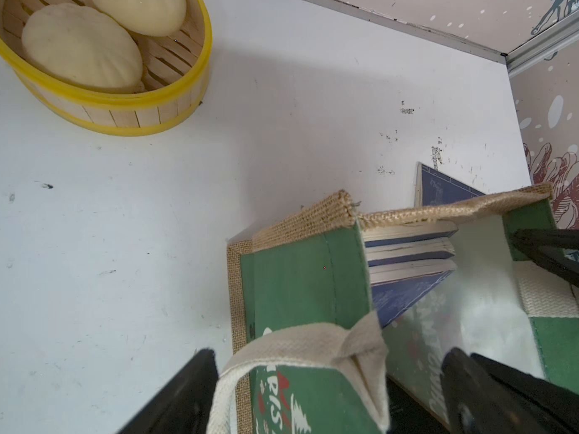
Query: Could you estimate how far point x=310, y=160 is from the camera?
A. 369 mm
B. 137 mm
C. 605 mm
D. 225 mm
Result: A
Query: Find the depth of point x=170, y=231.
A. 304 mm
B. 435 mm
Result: A
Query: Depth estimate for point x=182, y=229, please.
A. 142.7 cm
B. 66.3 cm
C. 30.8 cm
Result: C
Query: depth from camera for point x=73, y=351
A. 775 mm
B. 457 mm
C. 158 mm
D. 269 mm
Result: D
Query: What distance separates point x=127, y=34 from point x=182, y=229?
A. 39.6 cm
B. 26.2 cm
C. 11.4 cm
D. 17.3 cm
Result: D
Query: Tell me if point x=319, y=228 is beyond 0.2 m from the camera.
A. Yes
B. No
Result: B
